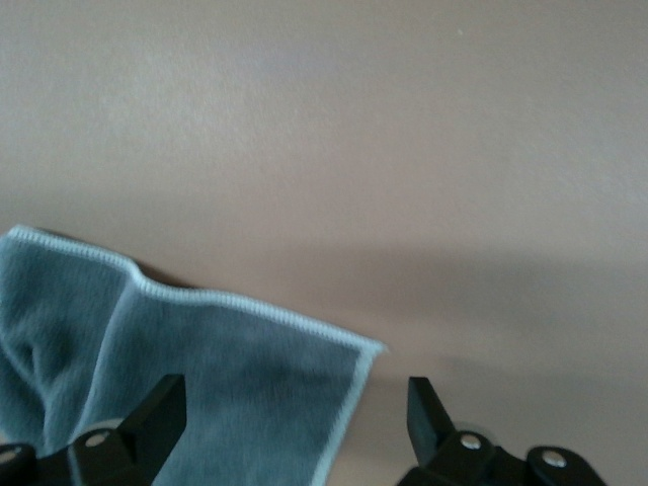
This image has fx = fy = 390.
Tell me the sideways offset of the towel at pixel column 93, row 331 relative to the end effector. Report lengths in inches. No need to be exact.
Left: 4in.

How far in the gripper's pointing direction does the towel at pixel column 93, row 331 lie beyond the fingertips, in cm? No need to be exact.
3cm.

